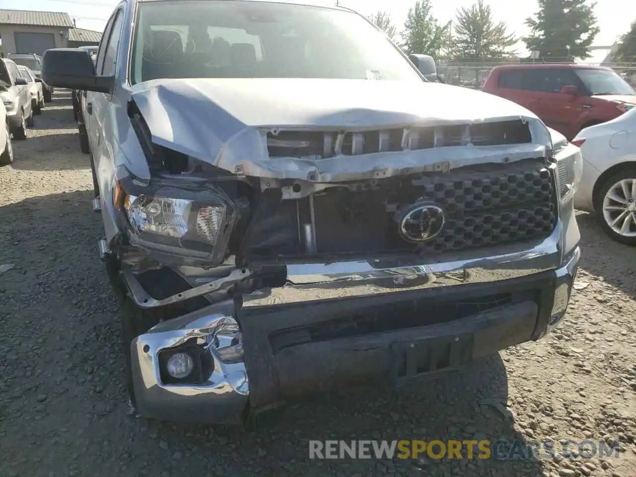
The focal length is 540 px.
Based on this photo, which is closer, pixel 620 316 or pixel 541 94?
pixel 620 316

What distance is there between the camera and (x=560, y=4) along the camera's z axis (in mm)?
47531

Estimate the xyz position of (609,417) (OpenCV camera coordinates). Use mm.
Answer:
(1409, 864, 2590)

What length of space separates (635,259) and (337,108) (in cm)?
371

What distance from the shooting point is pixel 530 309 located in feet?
7.30

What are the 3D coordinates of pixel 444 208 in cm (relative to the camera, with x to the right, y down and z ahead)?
(49, -12, 206)

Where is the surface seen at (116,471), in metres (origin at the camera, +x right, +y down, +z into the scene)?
(-0.82, 0.94, 2.17)

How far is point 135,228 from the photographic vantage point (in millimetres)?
1930

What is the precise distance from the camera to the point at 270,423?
205 cm

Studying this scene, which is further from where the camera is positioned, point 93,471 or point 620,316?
point 620,316

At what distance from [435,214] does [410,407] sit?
1.11 m

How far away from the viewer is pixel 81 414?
2496 millimetres

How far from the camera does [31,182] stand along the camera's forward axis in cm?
729

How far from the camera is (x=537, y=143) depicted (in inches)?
90.2

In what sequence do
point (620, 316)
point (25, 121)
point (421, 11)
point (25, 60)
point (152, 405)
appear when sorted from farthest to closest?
point (421, 11) → point (25, 60) → point (25, 121) → point (620, 316) → point (152, 405)

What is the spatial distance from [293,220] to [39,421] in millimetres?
1542

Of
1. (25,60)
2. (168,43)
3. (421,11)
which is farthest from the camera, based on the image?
(421,11)

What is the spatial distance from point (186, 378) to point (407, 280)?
34.7 inches

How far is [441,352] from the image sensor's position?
6.66ft

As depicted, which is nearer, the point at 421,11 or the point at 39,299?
the point at 39,299

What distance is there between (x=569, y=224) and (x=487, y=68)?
2639cm

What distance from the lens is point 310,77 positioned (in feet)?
10.0

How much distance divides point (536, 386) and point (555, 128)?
299 inches
